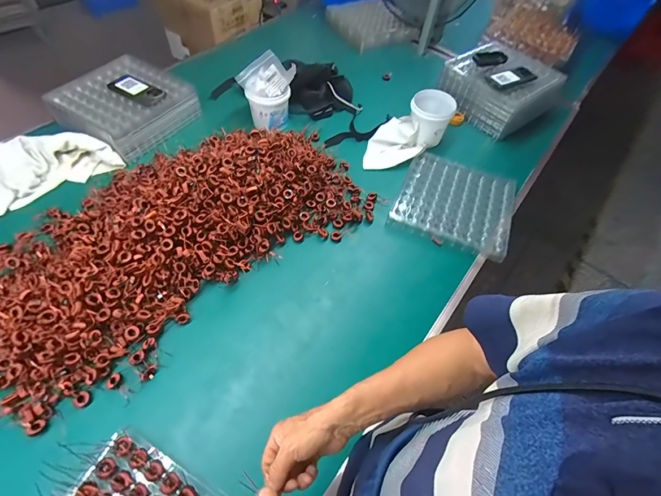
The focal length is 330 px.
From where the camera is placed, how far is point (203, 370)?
61.1 cm

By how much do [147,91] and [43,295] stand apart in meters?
0.591

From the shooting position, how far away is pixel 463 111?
40.74 inches

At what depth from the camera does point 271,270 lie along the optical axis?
72.7cm

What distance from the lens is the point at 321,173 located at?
845 millimetres

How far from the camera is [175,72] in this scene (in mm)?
1143

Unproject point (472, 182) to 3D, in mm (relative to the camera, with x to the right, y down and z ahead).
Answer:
(389, -179, 897)

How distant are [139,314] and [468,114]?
105.7cm

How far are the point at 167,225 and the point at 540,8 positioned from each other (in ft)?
4.963

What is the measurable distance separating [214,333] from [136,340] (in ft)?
0.457

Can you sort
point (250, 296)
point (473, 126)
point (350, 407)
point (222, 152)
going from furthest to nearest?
point (473, 126) → point (222, 152) → point (250, 296) → point (350, 407)

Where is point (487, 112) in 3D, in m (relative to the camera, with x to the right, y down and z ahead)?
(0.478, -0.414, 0.995)

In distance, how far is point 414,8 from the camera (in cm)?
119.3

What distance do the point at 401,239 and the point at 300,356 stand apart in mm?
364

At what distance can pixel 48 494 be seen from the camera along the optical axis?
47.1cm

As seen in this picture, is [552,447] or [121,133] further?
[121,133]

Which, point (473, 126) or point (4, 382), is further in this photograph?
point (473, 126)

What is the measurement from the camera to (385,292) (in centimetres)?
73.1

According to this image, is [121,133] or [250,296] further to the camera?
[121,133]

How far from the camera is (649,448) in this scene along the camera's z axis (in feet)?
0.538

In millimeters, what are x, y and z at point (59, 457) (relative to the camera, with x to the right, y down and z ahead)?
(-406, 313, 487)

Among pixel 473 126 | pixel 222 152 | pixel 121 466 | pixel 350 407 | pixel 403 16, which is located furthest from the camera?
pixel 403 16

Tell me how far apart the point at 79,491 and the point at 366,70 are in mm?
1373
